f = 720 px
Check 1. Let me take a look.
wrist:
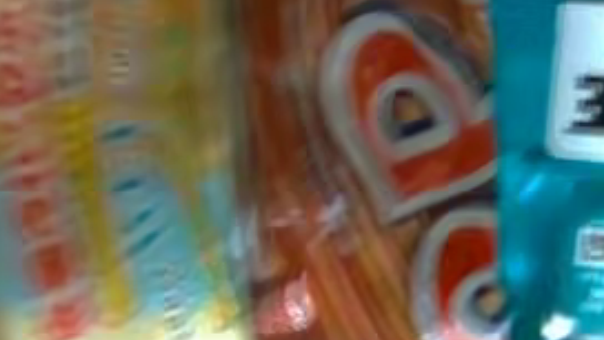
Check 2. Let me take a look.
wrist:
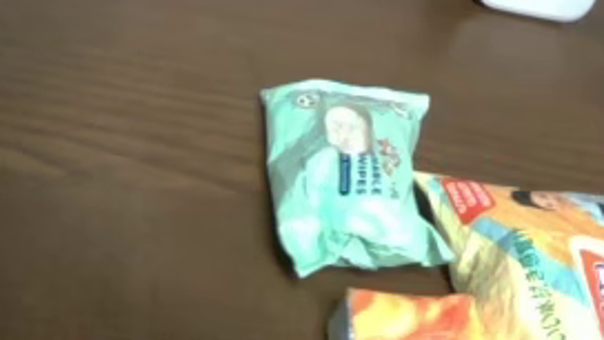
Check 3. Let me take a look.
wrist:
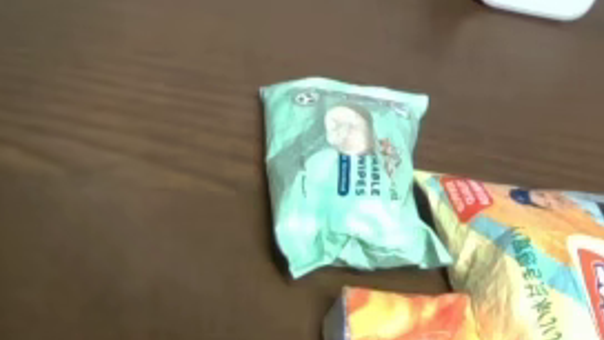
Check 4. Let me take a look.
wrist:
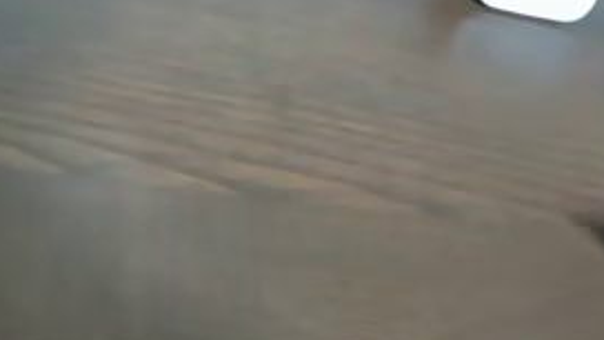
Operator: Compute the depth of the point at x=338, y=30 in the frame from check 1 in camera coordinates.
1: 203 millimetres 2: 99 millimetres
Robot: 2
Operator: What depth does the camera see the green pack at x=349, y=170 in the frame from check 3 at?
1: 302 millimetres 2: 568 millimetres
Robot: 1
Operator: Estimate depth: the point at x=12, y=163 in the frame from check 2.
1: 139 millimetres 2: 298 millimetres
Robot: 2
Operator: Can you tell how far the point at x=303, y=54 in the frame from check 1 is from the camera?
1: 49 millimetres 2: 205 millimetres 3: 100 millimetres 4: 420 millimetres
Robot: 3
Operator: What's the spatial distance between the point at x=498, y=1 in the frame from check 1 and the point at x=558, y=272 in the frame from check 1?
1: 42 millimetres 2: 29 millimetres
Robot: 1
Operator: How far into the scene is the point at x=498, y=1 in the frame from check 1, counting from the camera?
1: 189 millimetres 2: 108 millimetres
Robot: 2
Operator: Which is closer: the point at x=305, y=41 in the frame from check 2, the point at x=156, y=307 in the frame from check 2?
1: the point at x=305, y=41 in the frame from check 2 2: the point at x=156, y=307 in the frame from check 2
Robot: 2
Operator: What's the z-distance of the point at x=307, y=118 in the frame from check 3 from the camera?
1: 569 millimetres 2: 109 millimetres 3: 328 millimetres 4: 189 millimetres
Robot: 3
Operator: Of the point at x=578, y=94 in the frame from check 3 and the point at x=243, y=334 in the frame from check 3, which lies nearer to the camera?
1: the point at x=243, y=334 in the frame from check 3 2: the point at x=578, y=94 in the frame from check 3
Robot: 1
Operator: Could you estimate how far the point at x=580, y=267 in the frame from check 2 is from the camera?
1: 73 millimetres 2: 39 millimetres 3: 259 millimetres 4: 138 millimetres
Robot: 3
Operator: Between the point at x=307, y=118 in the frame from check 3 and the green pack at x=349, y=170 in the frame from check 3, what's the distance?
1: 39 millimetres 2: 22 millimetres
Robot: 1
